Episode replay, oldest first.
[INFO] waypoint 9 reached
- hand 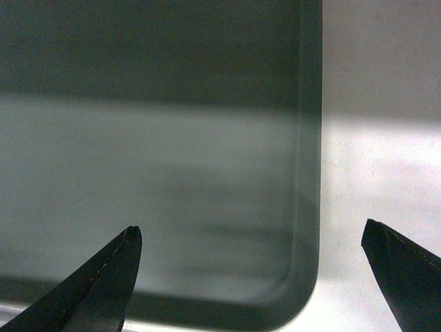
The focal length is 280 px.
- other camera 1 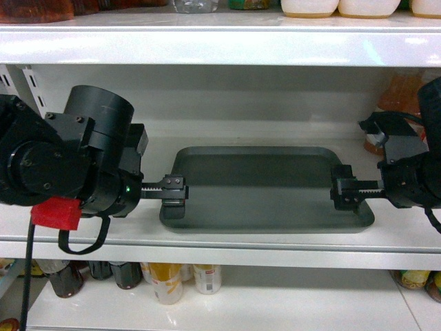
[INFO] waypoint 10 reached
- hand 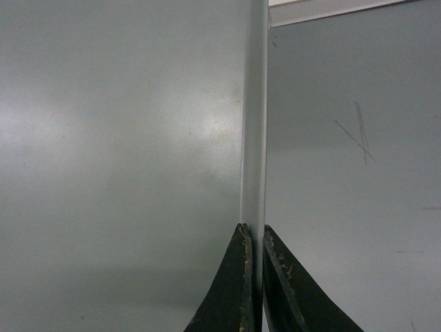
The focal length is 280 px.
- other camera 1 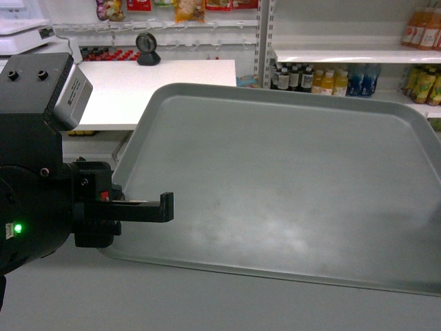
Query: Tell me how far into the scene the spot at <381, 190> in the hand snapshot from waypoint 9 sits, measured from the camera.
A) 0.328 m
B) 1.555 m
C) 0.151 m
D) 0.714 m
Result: C
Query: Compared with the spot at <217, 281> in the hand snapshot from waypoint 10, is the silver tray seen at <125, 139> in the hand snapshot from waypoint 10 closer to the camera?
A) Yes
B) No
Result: B
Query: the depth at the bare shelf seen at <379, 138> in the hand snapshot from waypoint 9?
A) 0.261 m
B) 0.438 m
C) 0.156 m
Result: C
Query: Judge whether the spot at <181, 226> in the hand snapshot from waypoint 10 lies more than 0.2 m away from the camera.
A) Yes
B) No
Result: B
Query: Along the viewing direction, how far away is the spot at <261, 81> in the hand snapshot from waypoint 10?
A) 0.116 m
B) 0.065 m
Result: A
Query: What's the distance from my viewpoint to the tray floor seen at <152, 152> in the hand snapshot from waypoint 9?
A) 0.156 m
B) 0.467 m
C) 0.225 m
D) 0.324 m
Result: A
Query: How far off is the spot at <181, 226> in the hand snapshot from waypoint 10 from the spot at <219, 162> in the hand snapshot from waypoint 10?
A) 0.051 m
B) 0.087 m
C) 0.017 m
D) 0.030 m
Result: D
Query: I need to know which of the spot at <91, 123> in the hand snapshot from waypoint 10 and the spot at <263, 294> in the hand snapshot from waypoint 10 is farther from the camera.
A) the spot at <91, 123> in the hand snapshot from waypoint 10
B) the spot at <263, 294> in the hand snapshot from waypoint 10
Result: A
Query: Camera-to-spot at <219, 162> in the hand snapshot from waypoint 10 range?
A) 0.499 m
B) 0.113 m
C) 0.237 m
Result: B
